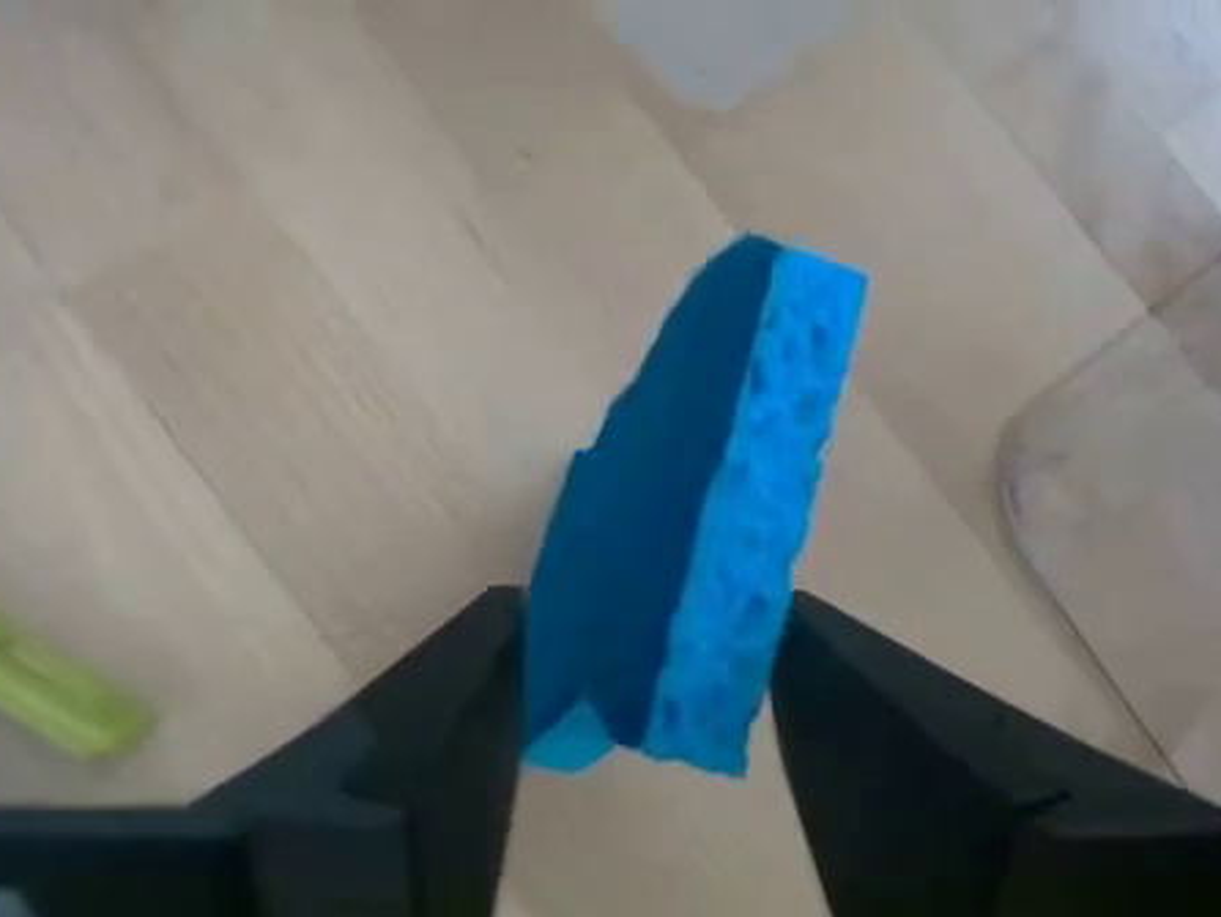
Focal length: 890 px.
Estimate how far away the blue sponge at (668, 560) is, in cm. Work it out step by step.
Real size ≈ 6.4 cm
Edge pixels: (621, 744), (752, 237)
Apparent size = sqrt((752 - 621)^2 + (744 - 237)^2) = 524 px
Depth = focal length * real size / apparent size = 890 * 6.4 / 524 = 10.9 cm
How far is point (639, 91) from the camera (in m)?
0.230
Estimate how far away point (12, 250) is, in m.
0.187
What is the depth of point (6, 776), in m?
0.167
